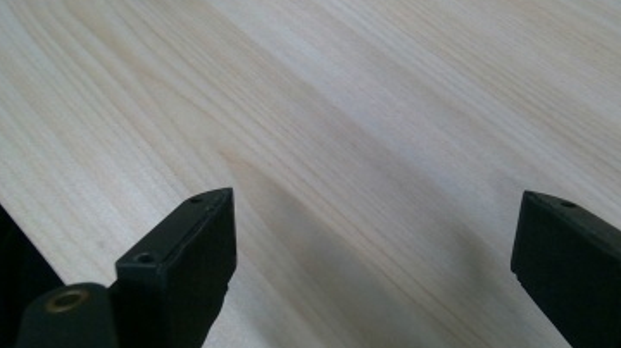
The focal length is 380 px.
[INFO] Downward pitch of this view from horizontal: 72 deg
